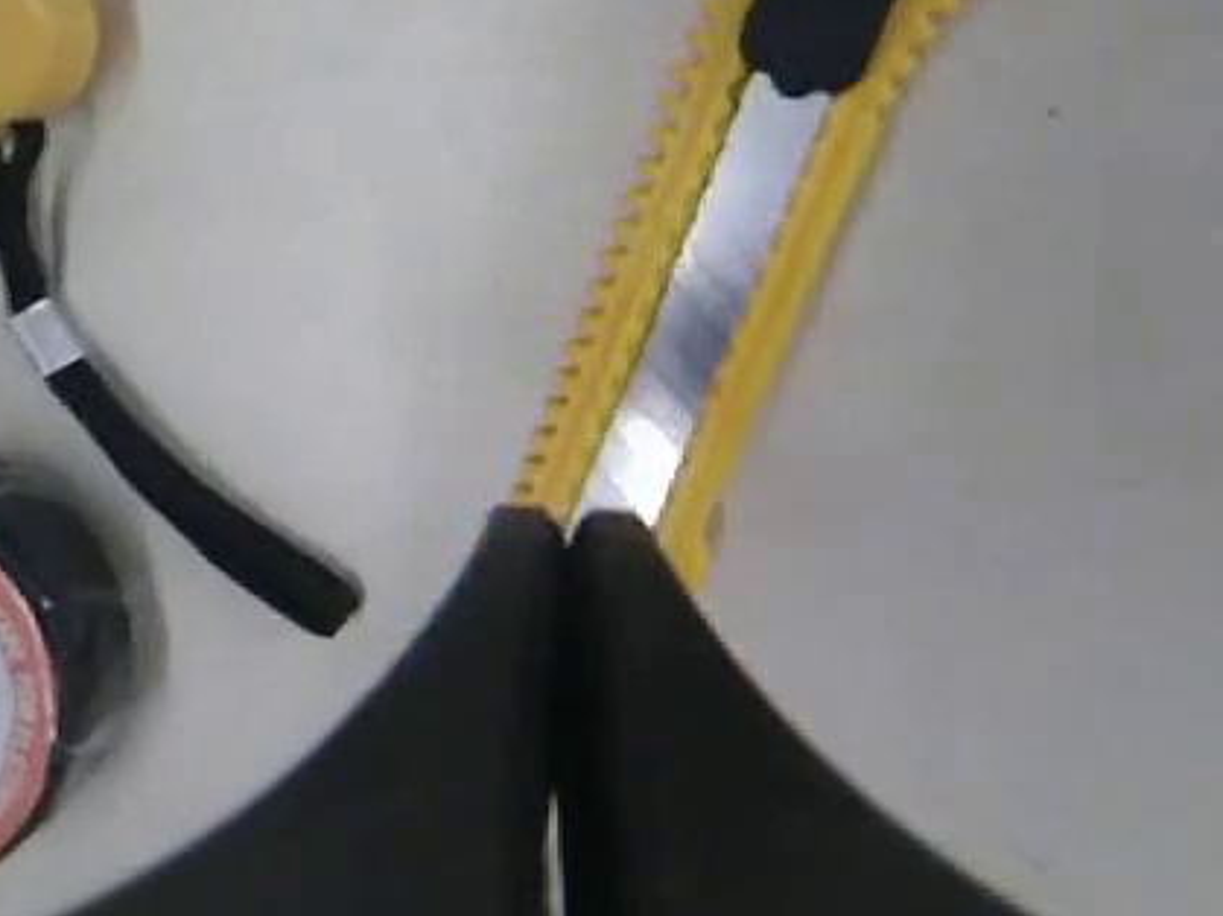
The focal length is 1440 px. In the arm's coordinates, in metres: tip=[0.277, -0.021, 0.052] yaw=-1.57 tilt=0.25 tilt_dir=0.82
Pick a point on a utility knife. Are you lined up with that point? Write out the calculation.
Utility knife: pixel (827, 109)
Where the gripper would land: (626, 446)
Gap right in the picture ≈ 0.022 m
Gap up in the picture ≈ 0.043 m
Picture right, in the arm's axes = (cos(yaw), sin(yaw)) = (cos(-1.57), sin(-1.57)) = (0.001, -1.000)
Picture up, in the arm's axes = (-sin(yaw), cos(yaw)) = (1.000, 0.001)
Move = gap right * picture right + gap up * picture up = 0.022 * (0.001, -1.000) + 0.043 * (1.000, 0.001) = (0.043, -0.022) m
Goal = tip + move = (0.277, -0.021) + (0.043, -0.022) = (0.320, -0.043) m
Length of the move = sqrt(0.043^2 + (-0.022)^2) = 0.048 m
Lined up (within 0.02 m)? 0.048 >= 0.02, so no
